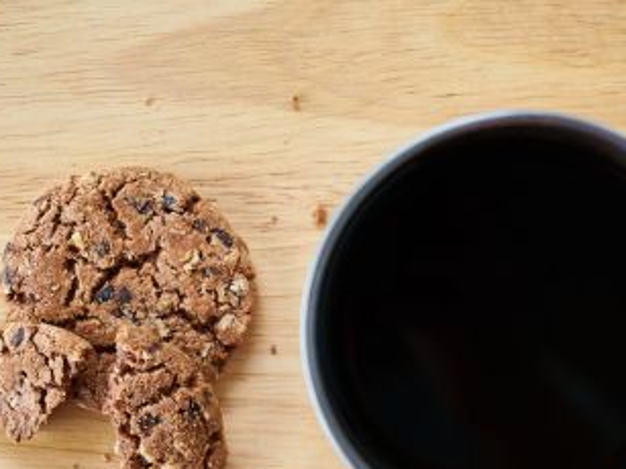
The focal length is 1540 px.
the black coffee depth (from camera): 31.7 centimeters.
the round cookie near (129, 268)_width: 5.7 centimeters.
